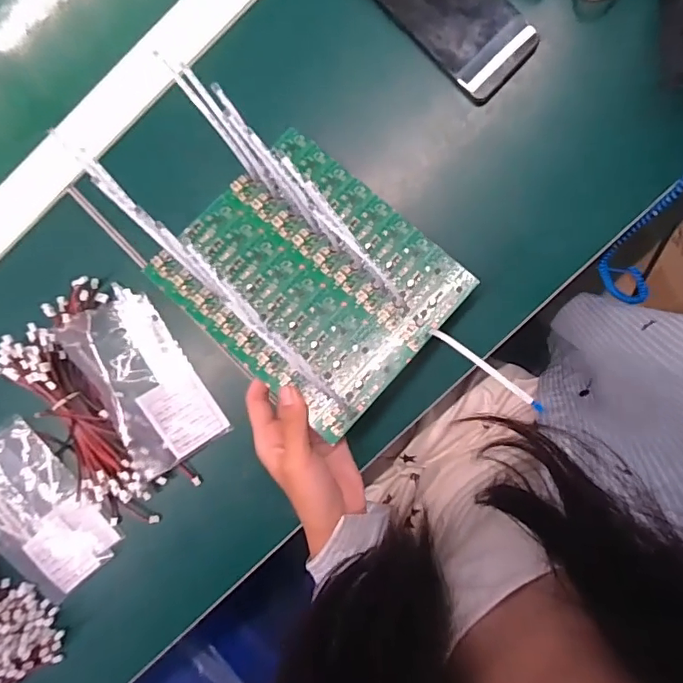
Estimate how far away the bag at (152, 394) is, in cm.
43.9
